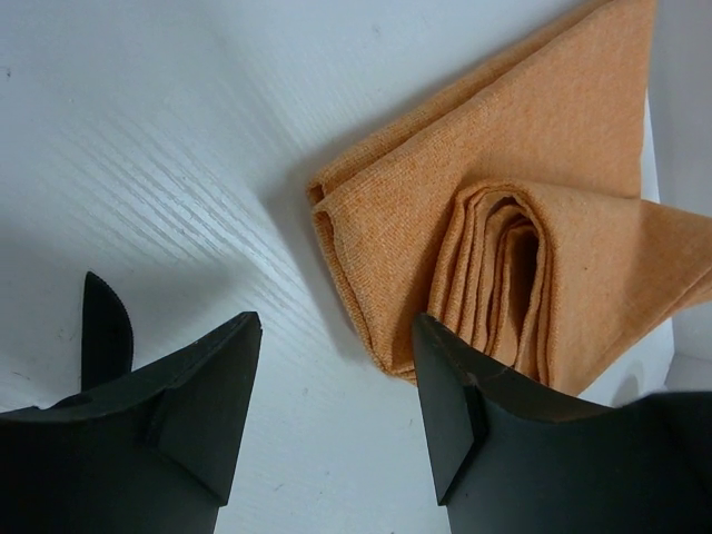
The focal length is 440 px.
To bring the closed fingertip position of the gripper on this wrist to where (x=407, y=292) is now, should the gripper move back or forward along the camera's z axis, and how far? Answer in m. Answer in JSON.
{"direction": "forward", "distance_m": 0.053}

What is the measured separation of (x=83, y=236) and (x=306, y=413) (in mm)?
118

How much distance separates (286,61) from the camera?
6.34 inches

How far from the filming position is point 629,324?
1.247 feet

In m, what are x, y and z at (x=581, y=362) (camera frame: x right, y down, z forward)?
(0.178, 0.071, 0.346)

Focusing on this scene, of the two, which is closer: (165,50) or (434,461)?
(434,461)

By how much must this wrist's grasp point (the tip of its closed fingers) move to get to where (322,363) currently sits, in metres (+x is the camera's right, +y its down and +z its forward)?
(-0.011, 0.025, 0.050)

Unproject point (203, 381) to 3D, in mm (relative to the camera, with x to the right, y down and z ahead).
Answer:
(-33, 23, 92)

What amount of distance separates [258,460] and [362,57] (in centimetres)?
17.7

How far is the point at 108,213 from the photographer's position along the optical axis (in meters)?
0.13

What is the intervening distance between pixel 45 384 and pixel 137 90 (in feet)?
0.30

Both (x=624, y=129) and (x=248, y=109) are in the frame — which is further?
(x=624, y=129)

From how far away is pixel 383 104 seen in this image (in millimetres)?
195

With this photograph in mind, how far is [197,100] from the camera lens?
14.2 cm

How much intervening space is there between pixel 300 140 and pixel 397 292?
0.08 metres

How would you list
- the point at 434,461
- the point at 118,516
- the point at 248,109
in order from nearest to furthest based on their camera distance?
the point at 118,516
the point at 434,461
the point at 248,109

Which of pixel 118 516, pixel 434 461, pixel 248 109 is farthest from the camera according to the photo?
pixel 248 109

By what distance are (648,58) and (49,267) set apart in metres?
0.41

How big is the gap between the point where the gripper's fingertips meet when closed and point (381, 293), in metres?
0.04

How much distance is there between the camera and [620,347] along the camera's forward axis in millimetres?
376

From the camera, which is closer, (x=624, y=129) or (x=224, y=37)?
(x=224, y=37)

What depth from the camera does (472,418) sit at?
78mm

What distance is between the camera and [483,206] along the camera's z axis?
0.22 m

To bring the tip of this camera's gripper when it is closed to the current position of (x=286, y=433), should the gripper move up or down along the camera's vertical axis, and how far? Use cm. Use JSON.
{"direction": "down", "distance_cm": 5.5}

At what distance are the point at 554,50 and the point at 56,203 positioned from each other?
25.5 cm

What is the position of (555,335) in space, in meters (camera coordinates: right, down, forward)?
(0.120, 0.038, 0.265)

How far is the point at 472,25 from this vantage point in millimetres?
228
